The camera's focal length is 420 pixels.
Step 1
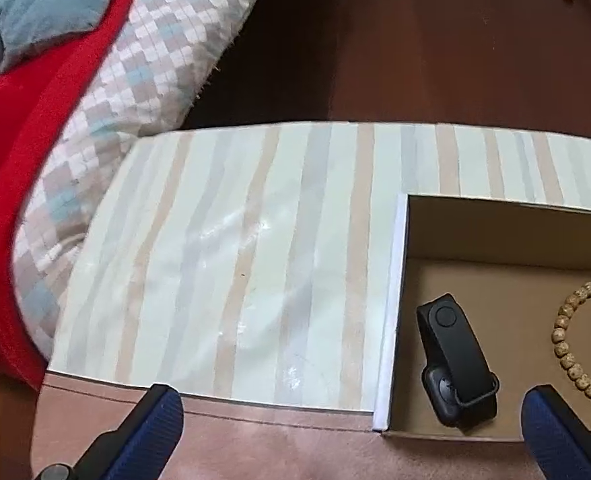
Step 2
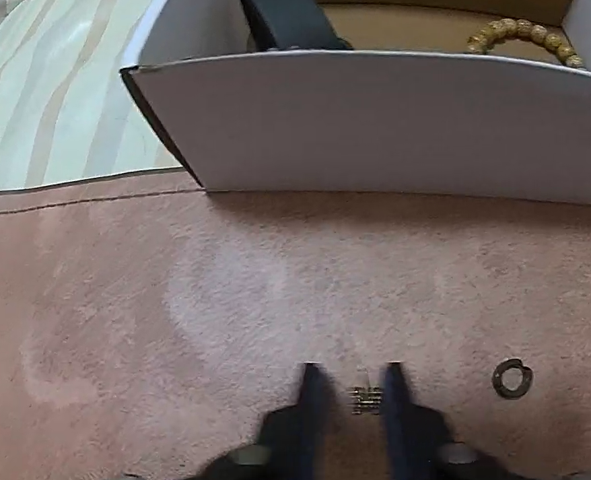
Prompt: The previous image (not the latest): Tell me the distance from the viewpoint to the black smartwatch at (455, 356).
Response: around 18.0 cm

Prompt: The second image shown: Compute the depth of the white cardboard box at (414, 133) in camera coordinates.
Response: around 11.2 cm

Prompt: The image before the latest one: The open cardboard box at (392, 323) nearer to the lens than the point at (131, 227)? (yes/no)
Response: yes

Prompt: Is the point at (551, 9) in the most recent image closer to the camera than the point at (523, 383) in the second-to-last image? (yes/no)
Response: yes

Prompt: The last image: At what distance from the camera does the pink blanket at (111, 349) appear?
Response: around 14.1 cm

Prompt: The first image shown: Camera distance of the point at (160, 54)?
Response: around 44.5 cm

